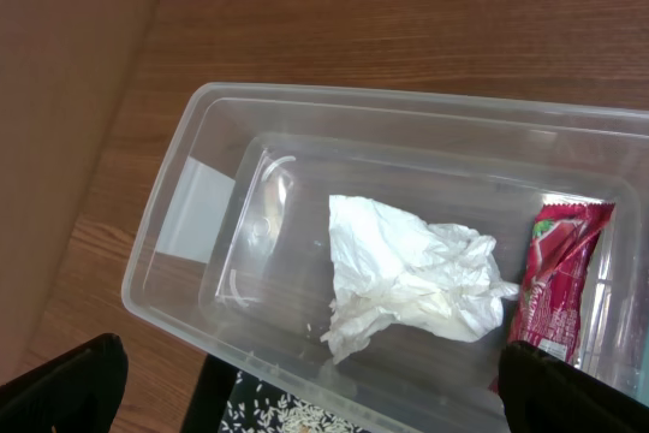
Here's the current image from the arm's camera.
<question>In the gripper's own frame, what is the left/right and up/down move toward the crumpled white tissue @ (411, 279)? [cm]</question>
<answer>In the end effector's frame, pointing the fingers straight at the crumpled white tissue @ (411, 279) calls for a shift of 6.7 cm right and 8.5 cm down.</answer>
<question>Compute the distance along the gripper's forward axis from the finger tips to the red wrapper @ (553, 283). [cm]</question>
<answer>13.5 cm.</answer>
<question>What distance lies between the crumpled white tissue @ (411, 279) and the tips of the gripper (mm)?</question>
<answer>The fingertips are 188 mm from the crumpled white tissue @ (411, 279).</answer>
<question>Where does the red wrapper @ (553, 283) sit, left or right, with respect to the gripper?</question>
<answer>Right, I think.</answer>
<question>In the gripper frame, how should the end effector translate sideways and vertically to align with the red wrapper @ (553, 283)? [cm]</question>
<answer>The sideways and vertical offset from the gripper's axis to the red wrapper @ (553, 283) is 15.4 cm right and 7.5 cm down.</answer>
